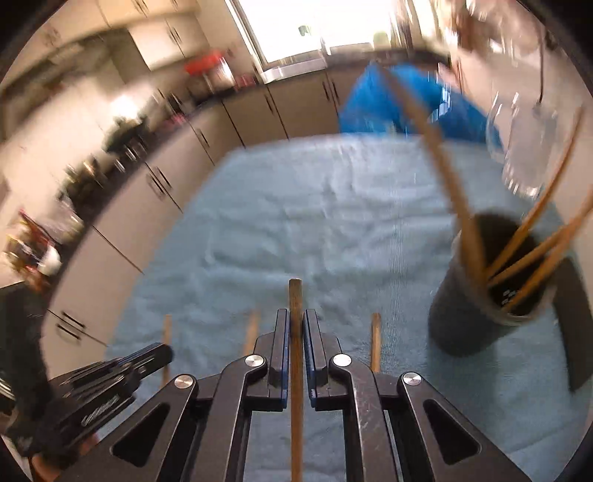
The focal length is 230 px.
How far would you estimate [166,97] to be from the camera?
4.089 ft

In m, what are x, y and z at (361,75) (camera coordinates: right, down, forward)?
(0.380, -0.990, 0.904)

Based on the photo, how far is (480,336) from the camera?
0.14 metres

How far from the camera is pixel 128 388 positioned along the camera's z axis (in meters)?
0.10

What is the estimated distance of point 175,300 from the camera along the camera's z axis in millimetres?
286

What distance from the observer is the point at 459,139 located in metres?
0.35

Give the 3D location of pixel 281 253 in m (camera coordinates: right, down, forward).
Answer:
(-0.013, -0.005, 0.281)

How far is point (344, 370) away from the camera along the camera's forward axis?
71 mm

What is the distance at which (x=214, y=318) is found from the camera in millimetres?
250

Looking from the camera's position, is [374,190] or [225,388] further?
[374,190]

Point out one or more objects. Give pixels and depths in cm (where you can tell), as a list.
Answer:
- dark utensil holder [478, 300]: 8.8 cm
- slightly thicker wooden handle [295, 297]
- clear glass [519, 148]

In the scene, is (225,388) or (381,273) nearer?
(225,388)

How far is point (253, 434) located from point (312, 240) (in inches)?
8.89

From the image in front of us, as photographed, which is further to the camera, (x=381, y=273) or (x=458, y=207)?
(x=381, y=273)

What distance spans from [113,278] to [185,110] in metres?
1.31

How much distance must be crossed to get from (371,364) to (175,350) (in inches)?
8.74

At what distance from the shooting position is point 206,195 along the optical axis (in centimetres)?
43.5

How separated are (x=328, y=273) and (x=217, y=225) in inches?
8.22
